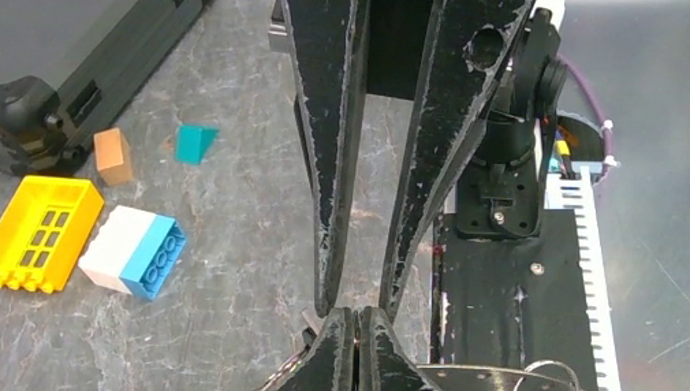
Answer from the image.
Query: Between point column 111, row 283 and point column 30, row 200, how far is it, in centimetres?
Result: about 12.9 cm
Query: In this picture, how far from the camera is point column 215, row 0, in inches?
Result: about 29.4 in
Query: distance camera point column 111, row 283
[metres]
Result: about 0.487 m
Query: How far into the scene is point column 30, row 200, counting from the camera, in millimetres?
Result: about 545 mm
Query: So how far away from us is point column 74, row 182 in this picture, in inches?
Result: about 21.1 in
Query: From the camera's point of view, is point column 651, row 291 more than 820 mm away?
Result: nope
